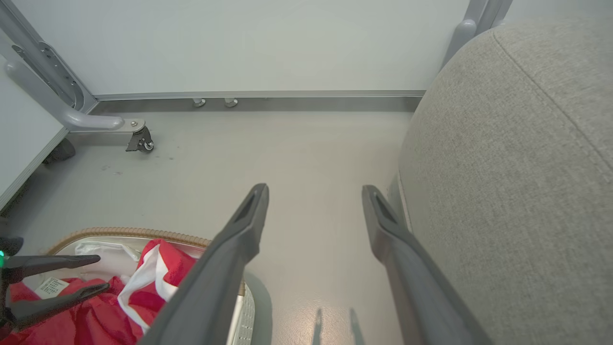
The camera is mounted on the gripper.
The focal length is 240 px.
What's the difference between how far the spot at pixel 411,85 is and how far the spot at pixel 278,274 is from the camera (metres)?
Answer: around 0.154 m
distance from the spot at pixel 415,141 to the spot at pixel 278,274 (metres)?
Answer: around 0.308 m
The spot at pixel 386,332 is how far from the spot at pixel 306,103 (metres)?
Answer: around 0.572 m
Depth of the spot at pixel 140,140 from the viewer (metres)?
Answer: around 0.567 m
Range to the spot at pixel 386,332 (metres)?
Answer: around 0.345 m
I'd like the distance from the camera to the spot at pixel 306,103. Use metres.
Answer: around 0.689 m
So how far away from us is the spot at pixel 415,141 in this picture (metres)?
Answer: around 0.304 m
